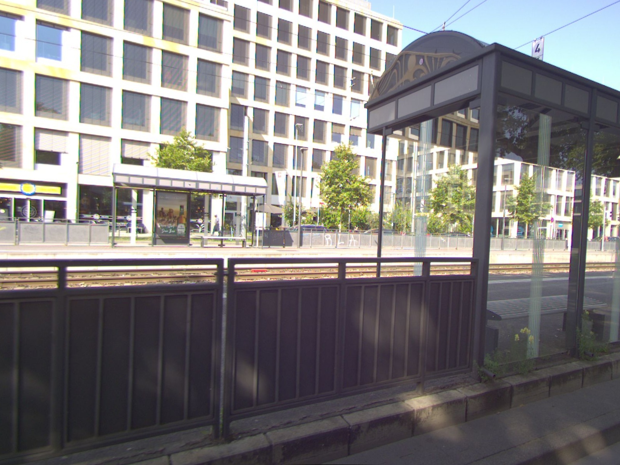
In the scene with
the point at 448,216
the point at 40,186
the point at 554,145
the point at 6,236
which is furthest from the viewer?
the point at 448,216

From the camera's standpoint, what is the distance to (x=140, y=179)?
45.9ft

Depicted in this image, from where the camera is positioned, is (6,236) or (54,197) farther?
(54,197)

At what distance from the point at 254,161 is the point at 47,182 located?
22.2 metres

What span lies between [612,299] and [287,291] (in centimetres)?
583

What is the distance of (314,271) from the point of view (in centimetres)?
1168

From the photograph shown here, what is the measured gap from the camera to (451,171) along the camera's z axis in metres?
37.8

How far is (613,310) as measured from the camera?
570cm

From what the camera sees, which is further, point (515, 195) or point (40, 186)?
point (515, 195)

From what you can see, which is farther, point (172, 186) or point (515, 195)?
point (515, 195)

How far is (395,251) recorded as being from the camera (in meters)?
16.2

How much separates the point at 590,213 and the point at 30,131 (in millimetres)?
60879

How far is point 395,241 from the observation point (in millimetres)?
21206

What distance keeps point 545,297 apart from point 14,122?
34.7 m

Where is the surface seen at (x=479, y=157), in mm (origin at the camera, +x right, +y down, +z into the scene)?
(1351, -571, 2958)

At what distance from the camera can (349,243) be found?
65.2 ft

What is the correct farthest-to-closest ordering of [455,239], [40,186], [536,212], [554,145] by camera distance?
[536,212] → [40,186] → [455,239] → [554,145]

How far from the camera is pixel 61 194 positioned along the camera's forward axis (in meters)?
30.2

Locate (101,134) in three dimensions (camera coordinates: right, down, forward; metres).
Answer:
(-16.22, -7.35, 30.92)

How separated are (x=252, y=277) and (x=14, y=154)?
27435 millimetres

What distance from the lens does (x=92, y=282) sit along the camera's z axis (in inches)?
360

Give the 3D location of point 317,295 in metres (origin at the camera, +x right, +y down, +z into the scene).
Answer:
(0.12, 0.93, 5.81)

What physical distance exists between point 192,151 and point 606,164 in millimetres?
25227
